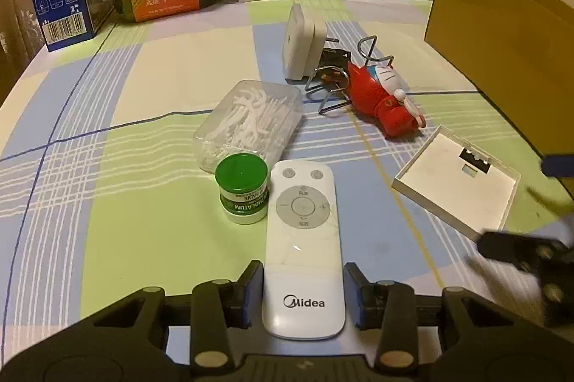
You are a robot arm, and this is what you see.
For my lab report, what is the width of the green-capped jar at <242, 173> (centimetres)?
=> 2.8 cm.
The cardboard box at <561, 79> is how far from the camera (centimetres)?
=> 20.1 cm.
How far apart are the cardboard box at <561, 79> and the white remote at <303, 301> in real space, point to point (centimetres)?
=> 28.2 cm.
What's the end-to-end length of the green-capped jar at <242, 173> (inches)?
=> 1.7 in.
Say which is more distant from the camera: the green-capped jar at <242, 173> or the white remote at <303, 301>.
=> The green-capped jar.
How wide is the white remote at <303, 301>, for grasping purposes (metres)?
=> 0.040 m.
